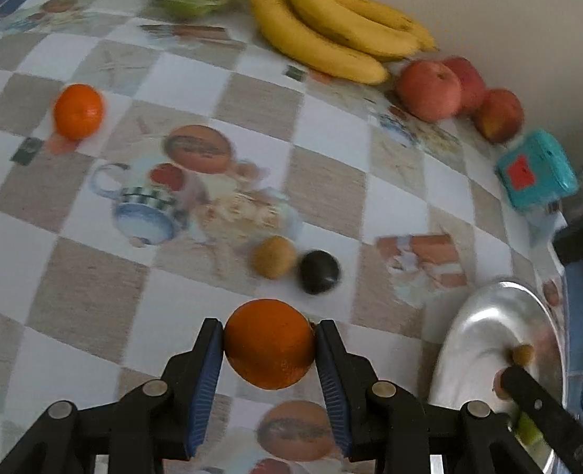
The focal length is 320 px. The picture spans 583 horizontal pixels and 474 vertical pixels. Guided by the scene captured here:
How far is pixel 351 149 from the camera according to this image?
0.269m

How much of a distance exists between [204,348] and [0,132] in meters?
0.248

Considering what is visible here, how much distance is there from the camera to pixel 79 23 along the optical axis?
9.05 inches

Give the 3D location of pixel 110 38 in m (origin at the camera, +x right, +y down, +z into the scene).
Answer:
(-0.168, -0.193, 0.231)

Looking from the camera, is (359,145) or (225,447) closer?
(225,447)

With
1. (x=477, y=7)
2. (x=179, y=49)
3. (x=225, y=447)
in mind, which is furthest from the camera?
(x=477, y=7)

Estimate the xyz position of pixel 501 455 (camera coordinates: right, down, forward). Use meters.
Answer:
(0.051, 0.051, 0.051)

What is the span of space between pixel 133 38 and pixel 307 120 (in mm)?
187

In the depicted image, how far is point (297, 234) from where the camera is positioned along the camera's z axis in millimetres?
224

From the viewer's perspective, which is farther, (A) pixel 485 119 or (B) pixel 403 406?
(A) pixel 485 119

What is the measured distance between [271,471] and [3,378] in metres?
0.174

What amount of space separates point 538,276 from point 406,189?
9.38 inches

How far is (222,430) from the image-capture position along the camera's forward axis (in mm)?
160

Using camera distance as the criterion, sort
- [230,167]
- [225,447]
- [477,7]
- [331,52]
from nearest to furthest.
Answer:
[225,447] < [230,167] < [331,52] < [477,7]

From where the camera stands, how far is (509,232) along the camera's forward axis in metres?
0.322

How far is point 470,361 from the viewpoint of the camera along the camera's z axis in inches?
9.35

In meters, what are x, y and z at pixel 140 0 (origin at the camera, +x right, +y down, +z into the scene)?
(-0.170, -0.281, 0.274)

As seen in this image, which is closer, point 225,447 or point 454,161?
point 225,447

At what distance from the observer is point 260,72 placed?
271 millimetres

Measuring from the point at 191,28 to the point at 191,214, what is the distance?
21.8 cm

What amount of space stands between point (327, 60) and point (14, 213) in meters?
0.300

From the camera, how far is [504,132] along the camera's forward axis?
35.8 centimetres

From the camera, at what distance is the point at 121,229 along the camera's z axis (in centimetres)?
18.4
